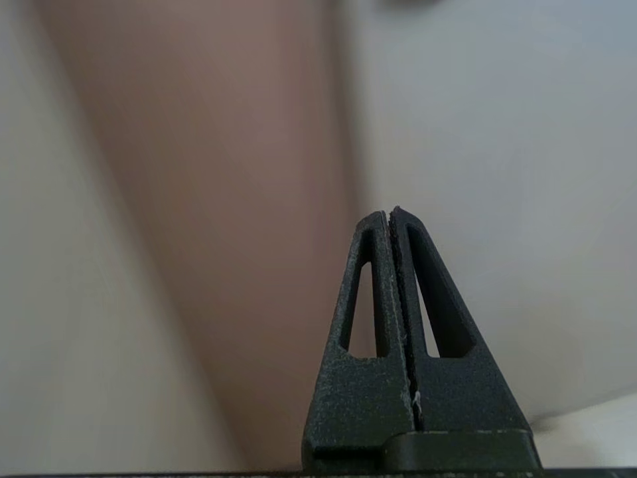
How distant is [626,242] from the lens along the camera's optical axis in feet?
2.105

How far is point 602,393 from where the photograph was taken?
33.57 inches

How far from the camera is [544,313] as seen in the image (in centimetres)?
70.0

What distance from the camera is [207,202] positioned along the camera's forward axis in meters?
0.591

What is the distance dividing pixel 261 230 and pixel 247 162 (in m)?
0.101

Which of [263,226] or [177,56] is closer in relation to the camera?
[177,56]

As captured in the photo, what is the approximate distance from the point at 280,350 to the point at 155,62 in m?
0.470

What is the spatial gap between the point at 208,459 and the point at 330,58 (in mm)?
559

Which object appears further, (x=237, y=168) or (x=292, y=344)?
(x=292, y=344)

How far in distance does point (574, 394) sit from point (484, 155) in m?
0.611

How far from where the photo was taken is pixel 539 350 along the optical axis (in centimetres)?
75.0

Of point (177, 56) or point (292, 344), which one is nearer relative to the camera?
point (177, 56)

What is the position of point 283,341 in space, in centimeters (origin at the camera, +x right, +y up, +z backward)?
(-5.7, -17.2, -72.6)

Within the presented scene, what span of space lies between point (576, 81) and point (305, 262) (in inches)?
16.81

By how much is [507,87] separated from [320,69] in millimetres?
222

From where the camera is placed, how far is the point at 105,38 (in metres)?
0.479

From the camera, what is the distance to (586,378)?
81.5 cm

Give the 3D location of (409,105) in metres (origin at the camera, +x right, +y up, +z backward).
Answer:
(0.107, 0.155, -0.497)

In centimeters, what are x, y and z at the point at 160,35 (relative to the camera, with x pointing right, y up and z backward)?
(-17.0, 22.0, -48.2)

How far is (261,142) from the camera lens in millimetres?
554

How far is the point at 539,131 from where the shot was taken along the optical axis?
52.9cm
